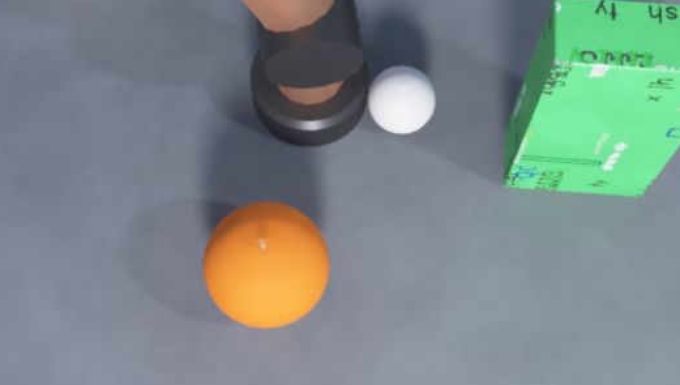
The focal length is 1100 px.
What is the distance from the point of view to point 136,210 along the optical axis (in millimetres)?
692

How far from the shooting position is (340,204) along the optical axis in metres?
0.694

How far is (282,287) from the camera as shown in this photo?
0.611 metres

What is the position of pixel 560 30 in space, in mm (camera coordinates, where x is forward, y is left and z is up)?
(545, -110, 81)

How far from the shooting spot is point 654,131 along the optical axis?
604 millimetres

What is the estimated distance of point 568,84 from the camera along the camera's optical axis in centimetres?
55.9

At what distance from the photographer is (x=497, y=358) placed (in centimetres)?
66.0

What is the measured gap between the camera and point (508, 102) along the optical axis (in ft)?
2.362

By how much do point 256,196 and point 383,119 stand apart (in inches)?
3.70

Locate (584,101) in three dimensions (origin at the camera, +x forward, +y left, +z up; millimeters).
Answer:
(576, -129, 48)

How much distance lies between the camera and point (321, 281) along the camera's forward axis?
2.067ft

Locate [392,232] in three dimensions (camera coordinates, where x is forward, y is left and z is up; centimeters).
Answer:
(68.8, -3.3, -2.5)

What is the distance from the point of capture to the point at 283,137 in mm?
699
